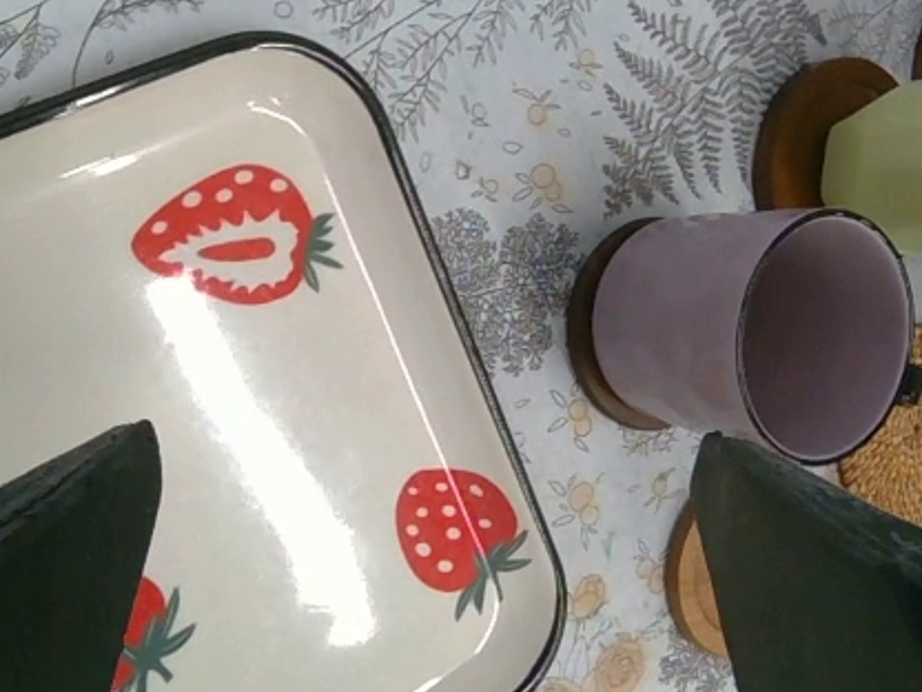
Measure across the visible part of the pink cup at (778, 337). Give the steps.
Physical size ≈ 11.7 cm
Endpoints: (592, 345), (911, 332)
Size in pixels = √((911 − 592)² + (345 − 332)²) = 319 px
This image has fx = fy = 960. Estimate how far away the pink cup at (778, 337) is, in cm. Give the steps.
Distance = focal length × physical size / size in pixels = 960 × 11.7 / 319 = 35.2 cm
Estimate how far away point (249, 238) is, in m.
0.319
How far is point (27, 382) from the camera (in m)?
0.290
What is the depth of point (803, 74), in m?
0.437
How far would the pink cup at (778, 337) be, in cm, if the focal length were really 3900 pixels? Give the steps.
Distance = focal length × physical size / size in pixels = 3900 × 11.7 / 319 = 143.0 cm
